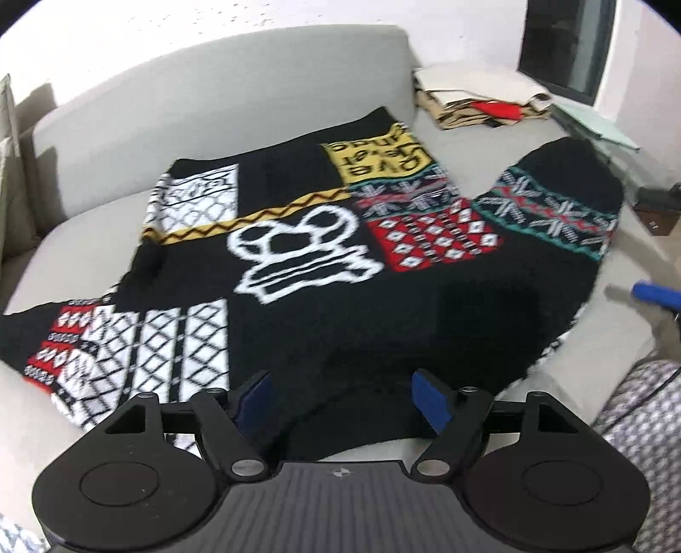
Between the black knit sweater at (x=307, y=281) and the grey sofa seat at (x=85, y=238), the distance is 16.9 inches.
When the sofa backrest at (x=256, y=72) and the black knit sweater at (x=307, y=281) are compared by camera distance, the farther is the sofa backrest.
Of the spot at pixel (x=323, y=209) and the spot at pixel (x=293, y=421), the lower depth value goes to the spot at pixel (x=293, y=421).
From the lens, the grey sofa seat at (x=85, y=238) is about 15.7 inches away.
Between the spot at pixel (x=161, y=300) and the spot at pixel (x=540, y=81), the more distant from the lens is the spot at pixel (x=540, y=81).
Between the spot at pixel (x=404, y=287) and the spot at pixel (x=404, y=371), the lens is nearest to the spot at pixel (x=404, y=371).
